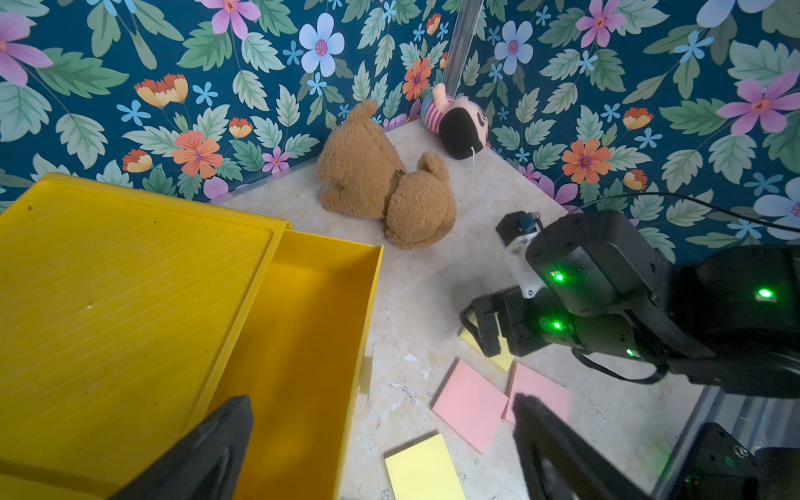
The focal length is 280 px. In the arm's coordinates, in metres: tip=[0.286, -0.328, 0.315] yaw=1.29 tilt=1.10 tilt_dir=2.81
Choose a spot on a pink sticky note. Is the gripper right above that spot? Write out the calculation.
Pink sticky note: at (471, 403)
Spot straight below the gripper: (362, 450)
Offset right in the picture ≈ 0.144 m
Offset up in the picture ≈ 0.049 m
Picture right, in the arm's axes = (cos(yaw), sin(yaw)) = (cos(1.29), sin(1.29)) = (0.277, 0.961)
Picture up, in the arm's axes = (-sin(yaw), cos(yaw)) = (-0.961, 0.277)
Move = offset right · picture right + offset up · picture up = 0.144 · (0.277, 0.961) + 0.049 · (-0.961, 0.277) = (-0.007, 0.152) m
New position = tip + move = (0.286, -0.328) + (-0.007, 0.152) = (0.279, -0.176) m
Length of the move = √((-0.007)² + 0.152²) = 0.152 m
Lined up (within 0.02 m)? 0.152 ≥ 0.02, so no
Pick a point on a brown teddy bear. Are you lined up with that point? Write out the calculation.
Brown teddy bear: at (371, 190)
Spot straight below the gripper: (362, 450)
Offset right in the picture ≈ -0.004 m
Offset up in the picture ≈ 0.315 m
Picture right, in the arm's axes = (cos(yaw), sin(yaw)) = (cos(1.29), sin(1.29)) = (0.277, 0.961)
Picture up, in the arm's axes = (-sin(yaw), cos(yaw)) = (-0.961, 0.277)
Move = offset right · picture right + offset up · picture up = -0.004 · (0.277, 0.961) + 0.315 · (-0.961, 0.277) = (-0.304, 0.083) m
New position = tip + move = (0.286, -0.328) + (-0.304, 0.083) = (-0.018, -0.245) m
Length of the move = √((-0.304)² + 0.083²) = 0.315 m
Lined up (within 0.02 m)? 0.315 ≥ 0.02, so no
